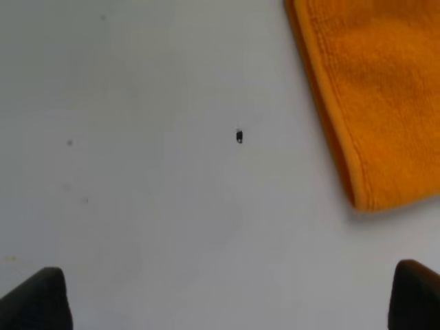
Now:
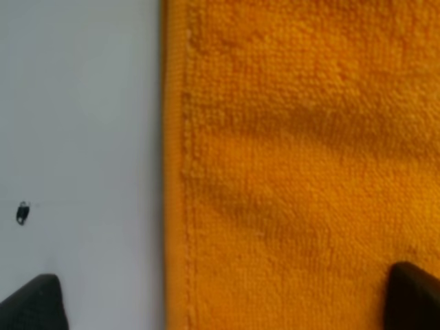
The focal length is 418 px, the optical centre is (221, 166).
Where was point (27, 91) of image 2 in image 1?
[219, 64]
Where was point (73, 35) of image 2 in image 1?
[236, 22]
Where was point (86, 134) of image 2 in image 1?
[257, 75]
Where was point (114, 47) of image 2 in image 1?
[258, 18]
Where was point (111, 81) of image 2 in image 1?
[262, 39]
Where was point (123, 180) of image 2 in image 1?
[285, 94]
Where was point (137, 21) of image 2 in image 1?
out of view
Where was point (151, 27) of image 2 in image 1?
out of view
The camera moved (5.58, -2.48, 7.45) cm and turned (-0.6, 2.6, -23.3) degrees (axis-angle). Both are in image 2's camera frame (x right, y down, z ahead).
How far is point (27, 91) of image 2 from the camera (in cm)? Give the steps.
In image 1: (219, 64)
Lens distortion: small
Without the rotation = (219, 64) rotated by (0.6, -2.6, 23.3) degrees = (242, 63)
Parallax in x = 242 − 27 = 215 px
Pixels from centre = 242 − 221 = 21 px
Depth = (focal length × move right − pixels from centre × move ahead) / parallax = (418 × 5.58 − 21 × 7.45) / 215 = (2332.44 − 156.45) / 215 = 2175.99 / 215 = 10.1 cm
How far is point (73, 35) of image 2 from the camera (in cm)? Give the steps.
In image 1: (236, 22)
Lens distortion: small
Without the rotation = (236, 22) rotated by (0.6, -2.6, 23.3) degrees = (274, 32)
Parallax in x = 274 − 73 = 201 px
Pixels from centre = 274 − 221 = 53 px
Depth = (focal length × move right − pixels from centre × move ahead) / parallax = (418 × 5.58 − 53 × 7.45) / 201 = (2332.44 − 394.85) / 201 = 1937.59 / 201 = 9.6 cm
